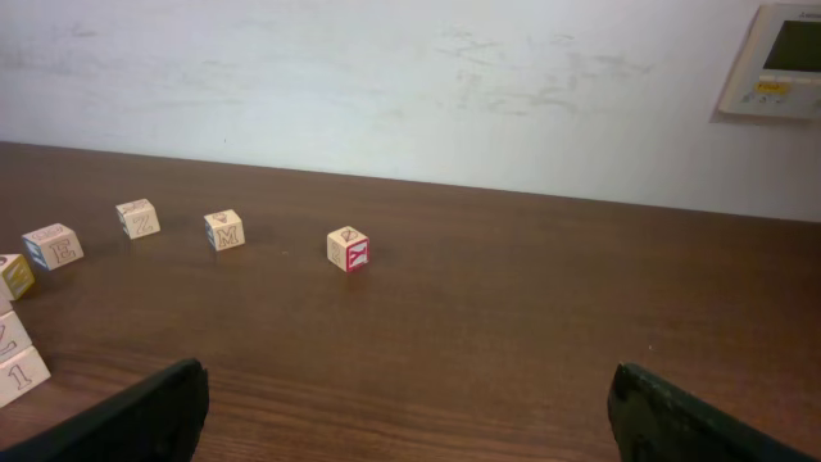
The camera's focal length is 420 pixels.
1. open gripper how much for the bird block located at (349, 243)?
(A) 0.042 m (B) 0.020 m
A
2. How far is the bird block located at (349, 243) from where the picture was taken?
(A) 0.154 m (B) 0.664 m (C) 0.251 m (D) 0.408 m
D
